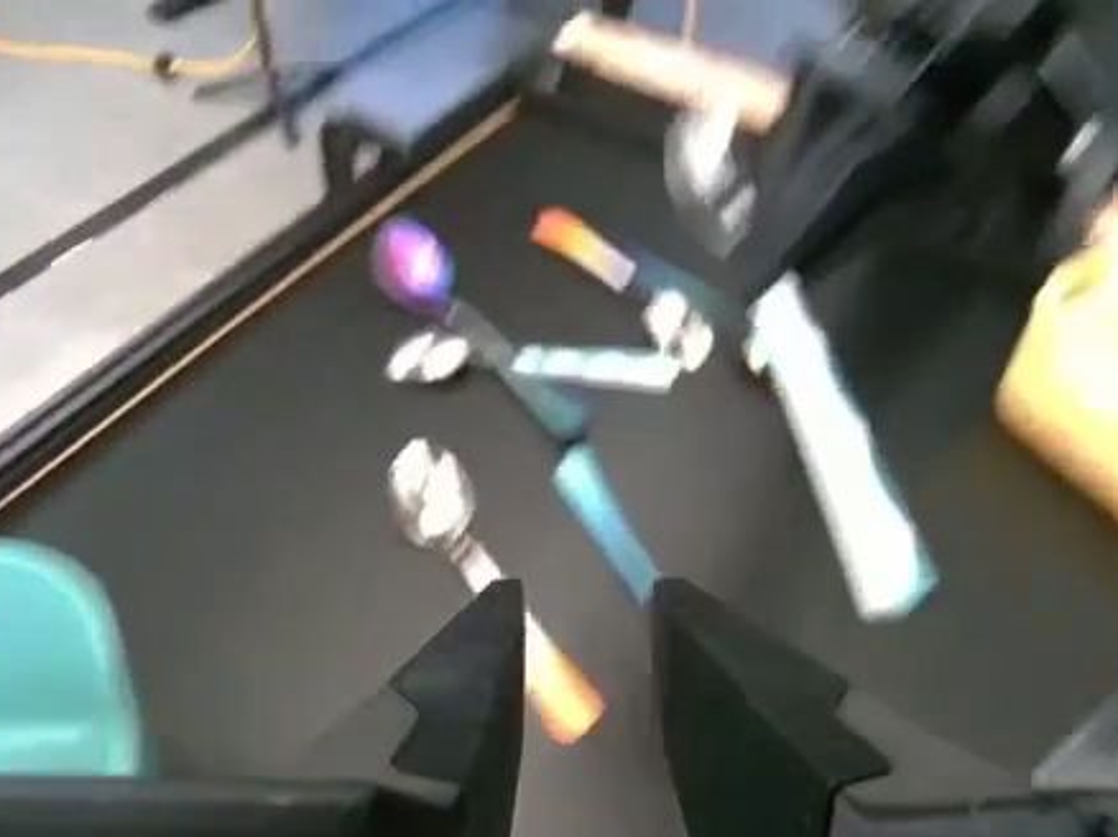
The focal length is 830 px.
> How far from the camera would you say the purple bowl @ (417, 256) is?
Close to 53.4cm.
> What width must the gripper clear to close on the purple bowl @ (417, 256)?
It measures about 5.4cm.
